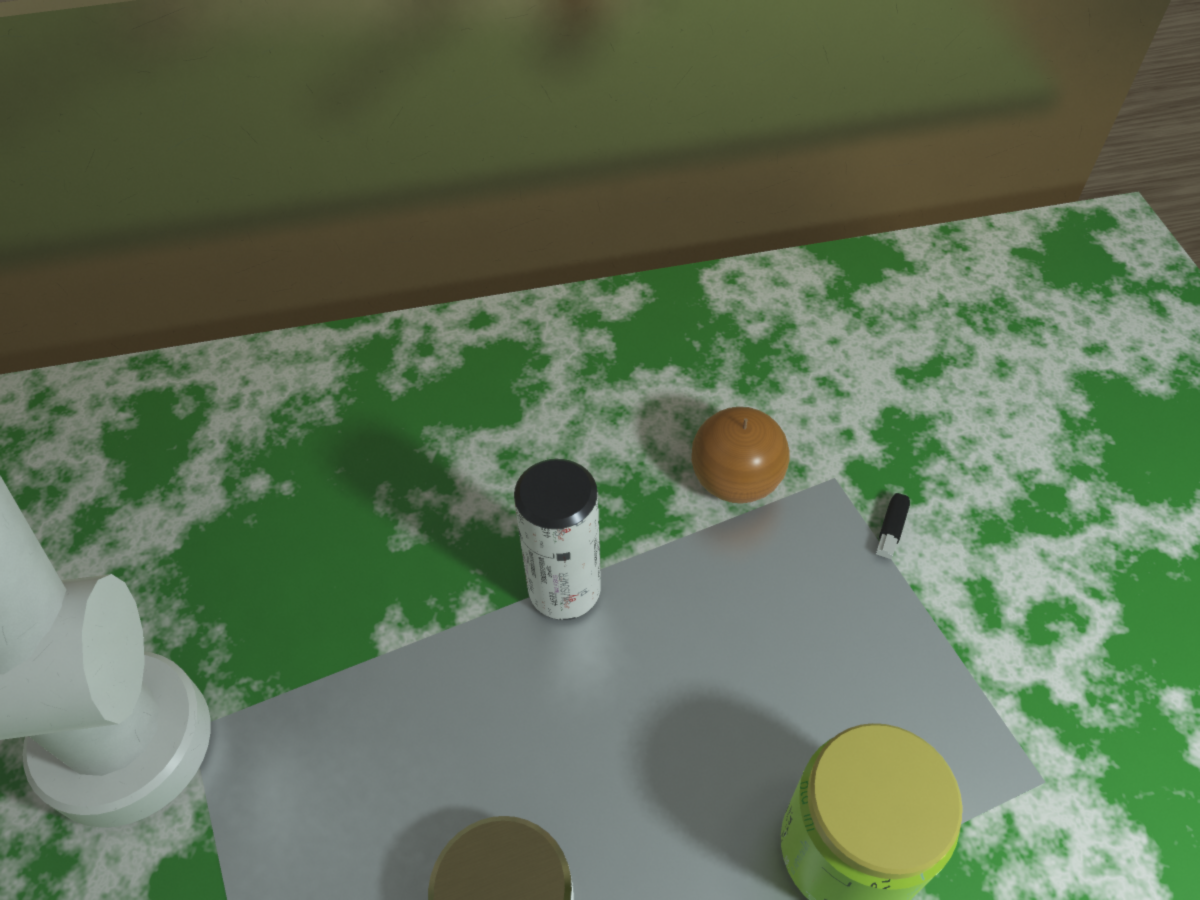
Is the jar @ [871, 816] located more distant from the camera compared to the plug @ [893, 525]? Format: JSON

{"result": false}

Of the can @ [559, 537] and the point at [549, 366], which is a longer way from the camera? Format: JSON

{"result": "point at [549, 366]"}

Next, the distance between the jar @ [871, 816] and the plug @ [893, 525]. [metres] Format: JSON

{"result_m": 0.267}

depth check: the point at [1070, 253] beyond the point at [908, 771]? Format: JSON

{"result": true}

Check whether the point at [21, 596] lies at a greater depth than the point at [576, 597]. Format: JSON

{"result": false}

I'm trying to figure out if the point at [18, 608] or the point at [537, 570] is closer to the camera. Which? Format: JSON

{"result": "point at [18, 608]"}

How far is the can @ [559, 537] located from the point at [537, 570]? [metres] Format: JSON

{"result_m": 0.053}

